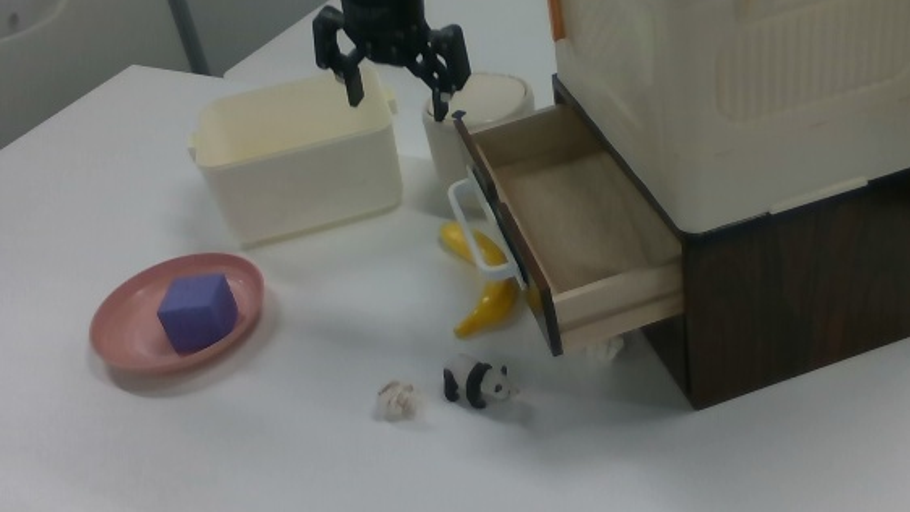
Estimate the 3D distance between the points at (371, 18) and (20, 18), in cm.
33.9
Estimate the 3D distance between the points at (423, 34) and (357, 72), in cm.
10.7
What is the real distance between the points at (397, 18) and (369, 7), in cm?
2.7
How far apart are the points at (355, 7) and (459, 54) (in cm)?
10.7
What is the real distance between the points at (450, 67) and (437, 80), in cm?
2.6
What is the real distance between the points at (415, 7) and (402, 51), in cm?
4.7
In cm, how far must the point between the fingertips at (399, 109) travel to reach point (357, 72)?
5.5
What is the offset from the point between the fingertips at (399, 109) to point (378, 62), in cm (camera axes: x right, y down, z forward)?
-1.4, -4.1, -4.8
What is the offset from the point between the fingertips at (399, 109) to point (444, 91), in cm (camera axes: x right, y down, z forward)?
4.9, -1.4, -4.4
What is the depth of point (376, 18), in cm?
86.8
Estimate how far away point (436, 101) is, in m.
0.948
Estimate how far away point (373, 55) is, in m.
0.933
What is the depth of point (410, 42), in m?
0.908
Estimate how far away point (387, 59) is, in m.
0.930
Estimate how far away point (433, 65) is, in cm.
93.3
